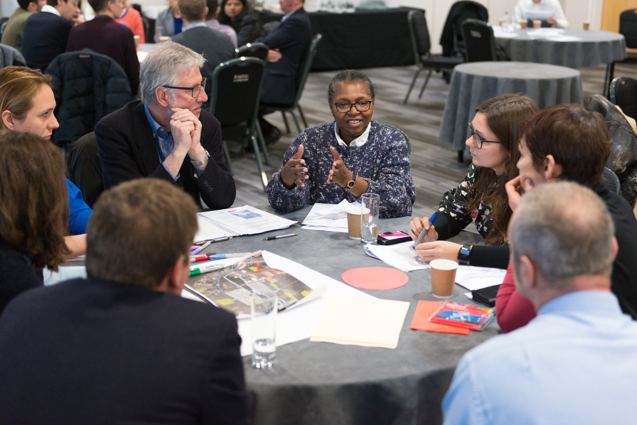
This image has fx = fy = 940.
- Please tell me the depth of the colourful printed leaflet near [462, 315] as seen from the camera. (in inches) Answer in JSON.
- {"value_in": 89.8}
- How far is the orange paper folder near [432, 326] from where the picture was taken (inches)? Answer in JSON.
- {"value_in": 89.0}
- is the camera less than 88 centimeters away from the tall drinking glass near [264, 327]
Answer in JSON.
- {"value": false}
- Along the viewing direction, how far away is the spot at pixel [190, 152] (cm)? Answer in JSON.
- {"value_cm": 313.4}
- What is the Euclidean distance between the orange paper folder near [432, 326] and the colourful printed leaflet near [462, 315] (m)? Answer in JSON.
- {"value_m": 0.082}
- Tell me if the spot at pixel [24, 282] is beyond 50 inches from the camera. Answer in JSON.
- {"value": true}
